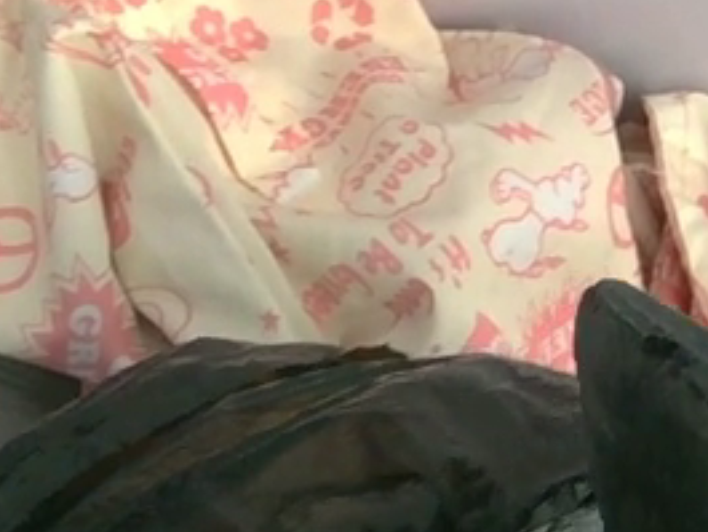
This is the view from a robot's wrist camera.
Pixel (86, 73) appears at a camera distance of 36.6 centimetres.
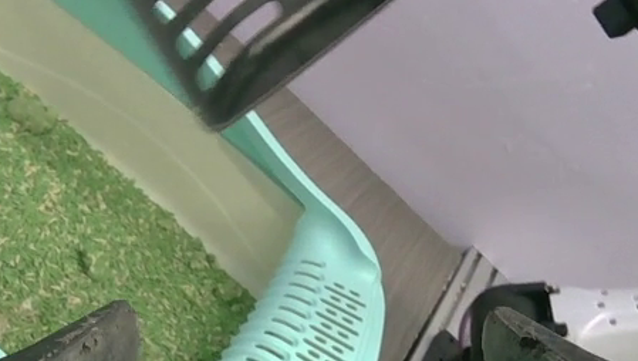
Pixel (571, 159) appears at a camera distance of 74.4 centimetres.
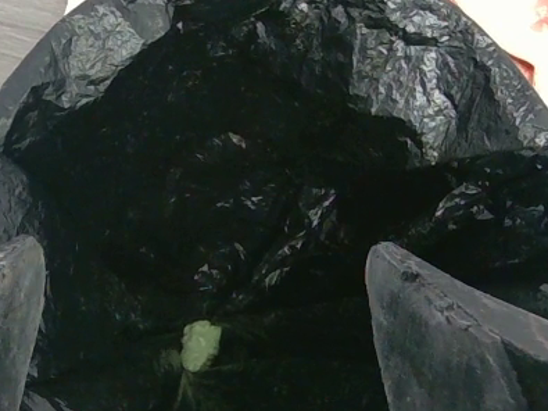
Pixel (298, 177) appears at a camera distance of 38.1 centimetres.
